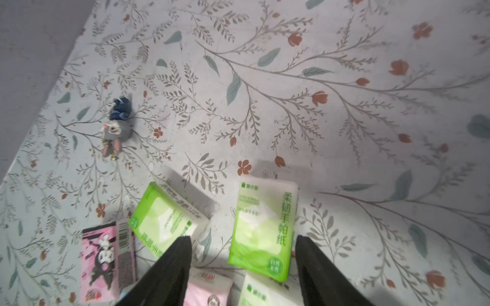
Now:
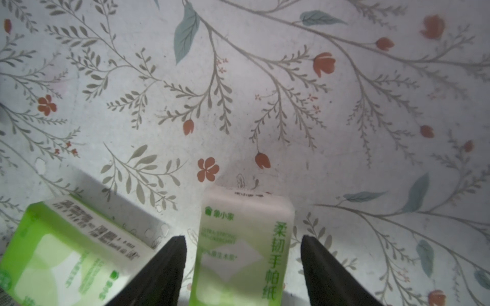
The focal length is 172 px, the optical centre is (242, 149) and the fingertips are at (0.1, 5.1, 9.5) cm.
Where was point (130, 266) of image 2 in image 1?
[197, 221]
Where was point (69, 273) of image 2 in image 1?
[166, 220]
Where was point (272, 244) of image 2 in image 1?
[282, 206]
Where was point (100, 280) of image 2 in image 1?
[181, 226]
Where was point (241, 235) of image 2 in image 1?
[262, 199]
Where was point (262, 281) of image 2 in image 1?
[276, 231]
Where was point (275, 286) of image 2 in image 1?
[285, 236]
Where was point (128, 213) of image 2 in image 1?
[195, 195]
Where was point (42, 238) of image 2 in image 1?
[155, 199]
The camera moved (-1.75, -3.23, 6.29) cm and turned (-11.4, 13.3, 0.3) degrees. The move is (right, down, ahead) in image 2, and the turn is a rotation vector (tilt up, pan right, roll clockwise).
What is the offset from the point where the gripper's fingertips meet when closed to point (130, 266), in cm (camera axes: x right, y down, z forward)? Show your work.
Match in image 1: (197, 221)
Lens distortion: small
Without the rotation = (197, 221) rotated by (11.4, -13.3, -0.3) degrees = (155, 188)
Disparity in y = 188 - 266 = -78 px
Pixels from centre = 188 - 149 = 39 px
Depth = (focal length · move down - pixels from centre · move ahead) / disparity = (172 · (-3.23) - 39 · 6.29) / (-78) = (-555.56 - 245.31) / (-78) = -800.87 / (-78) = 10.3 cm
Right of the camera ≈ -6.8 cm
Down from the camera ≈ 6.6 cm
Offset = (right, down, depth) - fingertips = (-6.8, 6.6, 10.3) - (0.1, 5.1, 9.5) = (-6.9, 1.5, 0.8) cm
Would the fingertips close on that exact spot? no
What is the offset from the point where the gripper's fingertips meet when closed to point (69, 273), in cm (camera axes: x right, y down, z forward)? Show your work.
Match in image 1: (166, 220)
Lens distortion: small
Without the rotation = (166, 220) rotated by (11.4, -13.3, -0.3) degrees = (119, 190)
Disparity in y = 190 - 273 = -83 px
Pixels from centre = 190 - 149 = 41 px
Depth = (focal length · move down - pixels from centre · move ahead) / disparity = (172 · (-3.23) - 41 · 6.29) / (-83) = (-555.56 - 257.89) / (-83) = -813.45 / (-83) = 9.8 cm
Right of the camera ≈ -9.9 cm
Down from the camera ≈ 6.6 cm
Offset = (right, down, depth) - fingertips = (-9.9, 6.6, 9.8) - (0.1, 5.1, 9.5) = (-10.0, 1.5, 0.3) cm
Would the fingertips close on that exact spot? no
